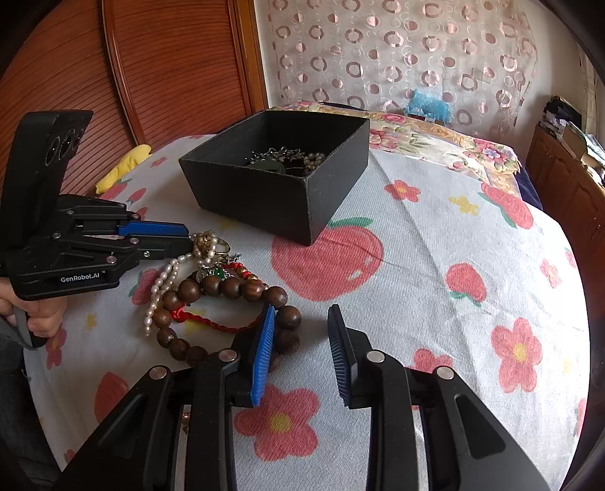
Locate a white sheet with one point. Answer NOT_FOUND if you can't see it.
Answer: column 435, row 241
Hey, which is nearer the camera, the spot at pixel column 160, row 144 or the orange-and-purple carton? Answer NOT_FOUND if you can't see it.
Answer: NOT_FOUND
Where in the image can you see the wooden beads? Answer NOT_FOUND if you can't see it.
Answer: column 226, row 286
